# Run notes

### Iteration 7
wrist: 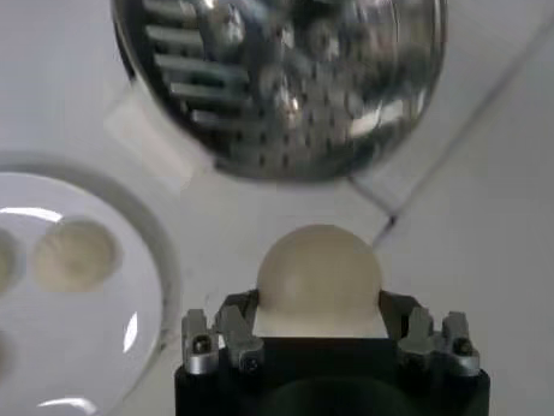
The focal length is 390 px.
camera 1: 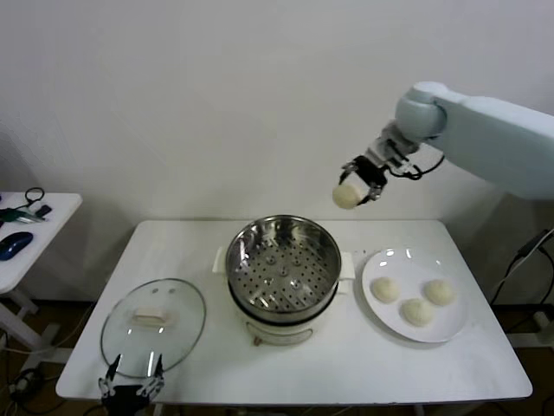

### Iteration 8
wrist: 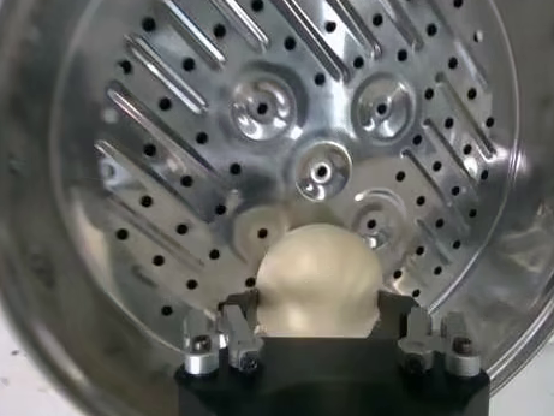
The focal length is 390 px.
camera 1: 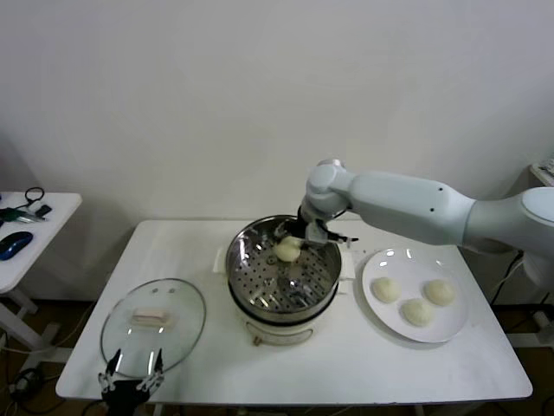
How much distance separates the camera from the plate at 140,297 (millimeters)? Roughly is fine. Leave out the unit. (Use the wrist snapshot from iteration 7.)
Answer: 521
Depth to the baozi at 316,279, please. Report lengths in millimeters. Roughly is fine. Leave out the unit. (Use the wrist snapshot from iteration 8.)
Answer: 227
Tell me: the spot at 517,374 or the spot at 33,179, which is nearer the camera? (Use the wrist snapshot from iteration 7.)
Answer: spot at 33,179
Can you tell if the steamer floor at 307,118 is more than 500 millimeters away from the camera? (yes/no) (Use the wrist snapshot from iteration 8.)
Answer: no
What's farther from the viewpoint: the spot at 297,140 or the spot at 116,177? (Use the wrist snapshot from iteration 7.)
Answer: spot at 116,177
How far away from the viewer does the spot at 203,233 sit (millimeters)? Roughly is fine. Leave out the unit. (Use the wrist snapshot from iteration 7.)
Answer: 538
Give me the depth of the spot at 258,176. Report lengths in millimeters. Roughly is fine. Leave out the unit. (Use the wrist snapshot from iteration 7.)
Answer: 402
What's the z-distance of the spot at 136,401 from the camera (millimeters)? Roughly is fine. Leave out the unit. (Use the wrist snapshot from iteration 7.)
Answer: 540
